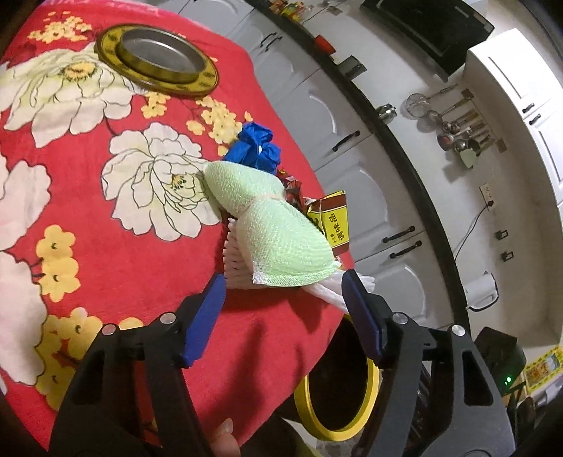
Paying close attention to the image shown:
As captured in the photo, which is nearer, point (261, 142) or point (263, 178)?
point (263, 178)

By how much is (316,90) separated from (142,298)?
93.3 centimetres

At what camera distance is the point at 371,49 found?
102.4 centimetres

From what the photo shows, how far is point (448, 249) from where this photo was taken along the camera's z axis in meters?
0.55

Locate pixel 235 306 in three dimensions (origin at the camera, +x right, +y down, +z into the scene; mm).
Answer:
(-34, 61, 151)

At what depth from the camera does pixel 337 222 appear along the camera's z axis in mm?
179

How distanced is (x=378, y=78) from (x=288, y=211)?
1.43m

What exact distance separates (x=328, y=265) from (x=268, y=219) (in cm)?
6.3

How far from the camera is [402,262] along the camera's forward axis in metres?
0.68

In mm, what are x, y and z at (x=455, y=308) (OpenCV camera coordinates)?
(625, 303, 543)

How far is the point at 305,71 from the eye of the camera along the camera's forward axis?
2.588ft

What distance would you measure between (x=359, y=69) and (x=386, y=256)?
40.29 inches

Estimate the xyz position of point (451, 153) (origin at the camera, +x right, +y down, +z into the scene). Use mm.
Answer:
(965, -400, 902)

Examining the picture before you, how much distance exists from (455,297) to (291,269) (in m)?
0.77

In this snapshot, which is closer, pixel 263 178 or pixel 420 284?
pixel 263 178

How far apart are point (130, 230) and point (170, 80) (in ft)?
0.60

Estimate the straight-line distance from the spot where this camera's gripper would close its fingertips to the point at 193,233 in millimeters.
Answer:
74

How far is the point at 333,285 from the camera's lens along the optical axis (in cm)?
17.7

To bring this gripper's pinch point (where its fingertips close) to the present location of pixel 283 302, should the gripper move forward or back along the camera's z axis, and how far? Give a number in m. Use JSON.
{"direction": "forward", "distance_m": 0.058}

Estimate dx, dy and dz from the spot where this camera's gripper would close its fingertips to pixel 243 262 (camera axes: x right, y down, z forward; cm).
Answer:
(-2.6, -0.8, 1.7)

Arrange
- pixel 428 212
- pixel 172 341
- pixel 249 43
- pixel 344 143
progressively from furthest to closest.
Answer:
pixel 249 43 → pixel 344 143 → pixel 428 212 → pixel 172 341

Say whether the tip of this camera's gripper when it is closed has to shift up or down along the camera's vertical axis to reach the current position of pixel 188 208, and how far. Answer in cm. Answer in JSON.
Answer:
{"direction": "up", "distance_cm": 4.6}

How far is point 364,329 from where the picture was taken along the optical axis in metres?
0.08

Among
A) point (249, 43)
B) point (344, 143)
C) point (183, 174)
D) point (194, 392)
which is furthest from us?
point (249, 43)

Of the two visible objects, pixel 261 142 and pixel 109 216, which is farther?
pixel 261 142

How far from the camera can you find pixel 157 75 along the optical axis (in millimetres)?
167

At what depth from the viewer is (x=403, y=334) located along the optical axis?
62mm
